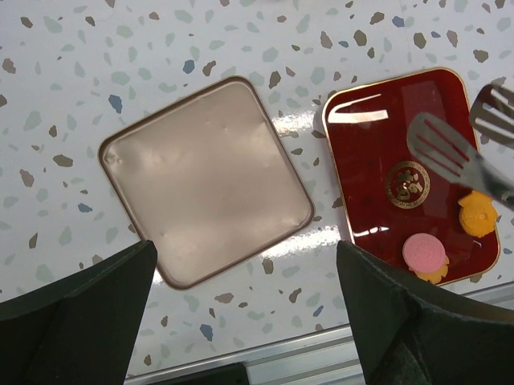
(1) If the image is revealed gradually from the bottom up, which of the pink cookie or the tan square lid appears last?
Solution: the tan square lid
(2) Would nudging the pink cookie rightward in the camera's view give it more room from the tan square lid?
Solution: yes
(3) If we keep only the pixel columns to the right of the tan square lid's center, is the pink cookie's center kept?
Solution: yes
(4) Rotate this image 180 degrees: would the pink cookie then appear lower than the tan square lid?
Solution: no
